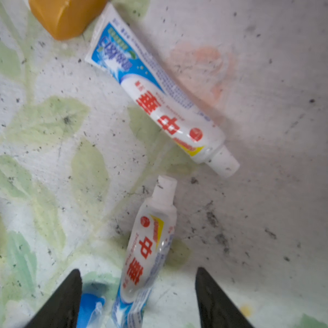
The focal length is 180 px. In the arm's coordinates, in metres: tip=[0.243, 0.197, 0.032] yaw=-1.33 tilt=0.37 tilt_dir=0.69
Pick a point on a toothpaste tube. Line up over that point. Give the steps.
Toothpaste tube: at (150, 241)
Spot straight below the gripper: (141, 265)
Gap right in the image ≈ 0.004 m
Gap up in the image ≈ 0.012 m
Image right, in the arm's axes = (cos(yaw), sin(yaw)) = (cos(-1.33), sin(-1.33)) = (0.238, -0.971)
Image up, in the arm's axes = (-sin(yaw), cos(yaw)) = (0.971, 0.238)
Move = gap right × image right + gap up × image up = 0.004 × (0.238, -0.971) + 0.012 × (0.971, 0.238) = (0.013, -0.001) m
New position = tip + move = (0.243, 0.197) + (0.013, -0.001) = (0.256, 0.196) m
Length of the move = √(0.013² + (-0.001)²) = 0.013 m
Lined up before the move (within 0.02 m)? 0.013 < 0.02, so yes
